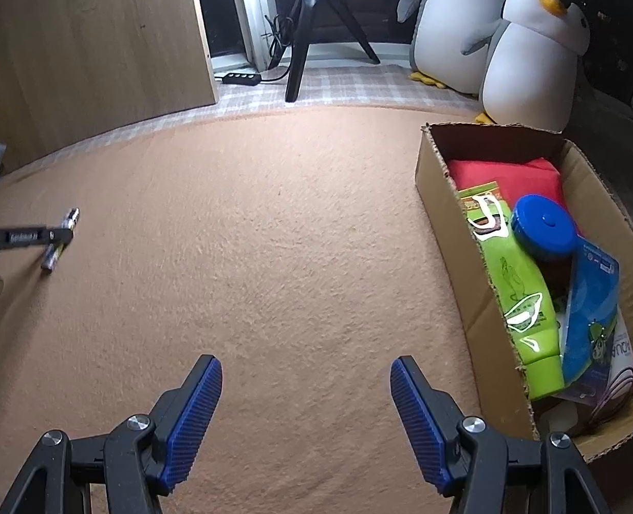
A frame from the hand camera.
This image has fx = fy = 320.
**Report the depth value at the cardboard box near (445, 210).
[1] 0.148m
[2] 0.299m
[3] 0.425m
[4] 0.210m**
4

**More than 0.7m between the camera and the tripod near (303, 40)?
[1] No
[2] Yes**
1

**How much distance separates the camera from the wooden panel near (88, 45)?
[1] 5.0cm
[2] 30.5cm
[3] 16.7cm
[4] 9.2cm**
2

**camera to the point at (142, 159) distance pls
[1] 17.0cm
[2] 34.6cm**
2

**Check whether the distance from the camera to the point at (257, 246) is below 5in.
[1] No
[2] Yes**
1

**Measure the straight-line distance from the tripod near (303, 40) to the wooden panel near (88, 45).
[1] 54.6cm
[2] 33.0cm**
2

